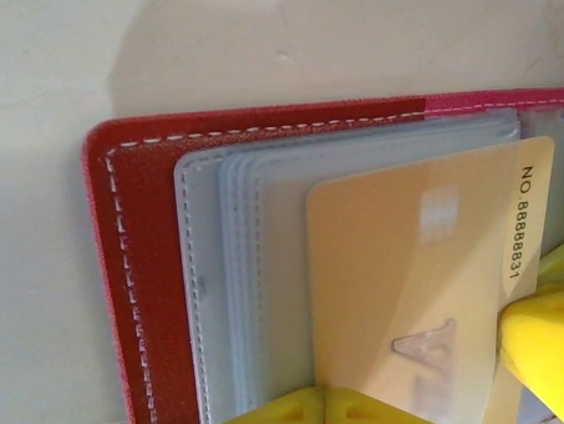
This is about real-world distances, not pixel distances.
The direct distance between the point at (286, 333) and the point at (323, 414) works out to 1.5 centimetres.
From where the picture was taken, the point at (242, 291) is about 7.8 centimetres away.
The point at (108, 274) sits 7.2 centimetres from the camera.
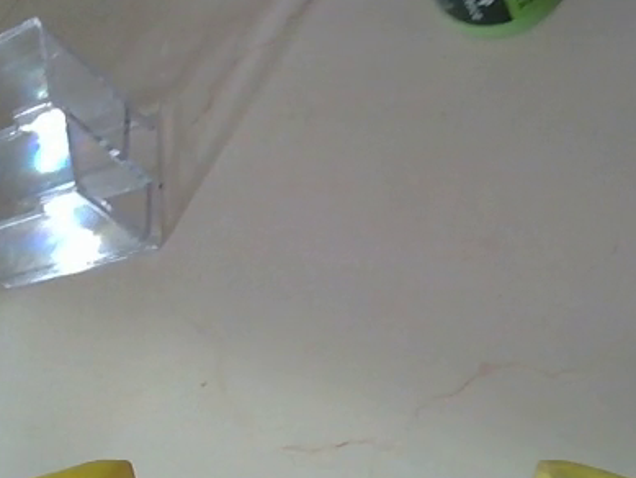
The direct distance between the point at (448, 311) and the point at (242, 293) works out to 8.6 centimetres.
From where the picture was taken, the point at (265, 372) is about 24.9 centimetres away.
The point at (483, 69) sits 23.0 centimetres from the camera.
